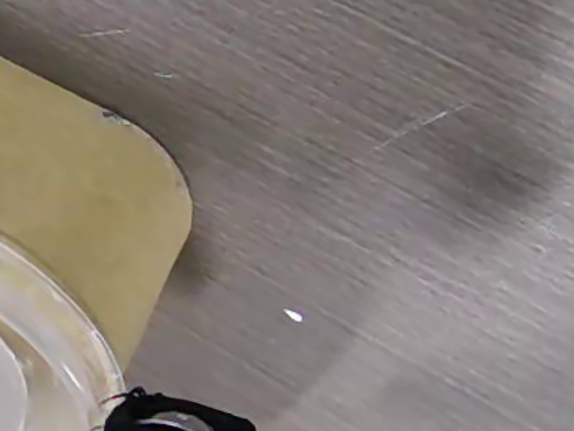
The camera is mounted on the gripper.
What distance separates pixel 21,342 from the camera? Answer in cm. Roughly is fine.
14 cm
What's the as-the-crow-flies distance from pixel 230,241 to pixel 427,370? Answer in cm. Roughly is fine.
6 cm
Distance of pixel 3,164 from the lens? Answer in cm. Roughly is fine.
15 cm
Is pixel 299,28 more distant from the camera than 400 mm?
no
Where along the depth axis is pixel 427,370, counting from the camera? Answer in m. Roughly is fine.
0.20 m
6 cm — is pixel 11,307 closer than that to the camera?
no
